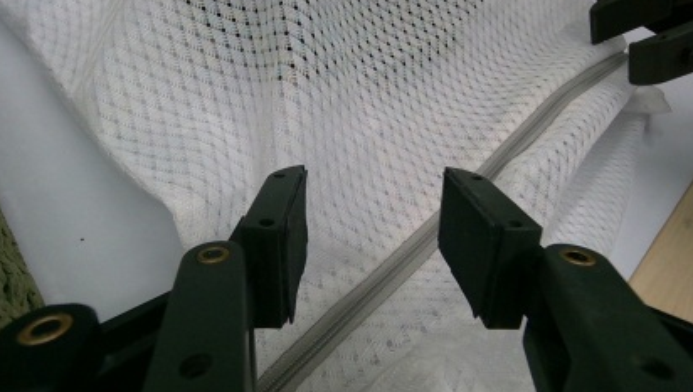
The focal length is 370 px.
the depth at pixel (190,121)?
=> roughly 17.5 centimeters
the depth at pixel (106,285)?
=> roughly 14.2 centimeters
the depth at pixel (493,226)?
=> roughly 7.5 centimeters
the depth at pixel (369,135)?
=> roughly 20.7 centimeters
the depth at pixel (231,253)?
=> roughly 7.4 centimeters
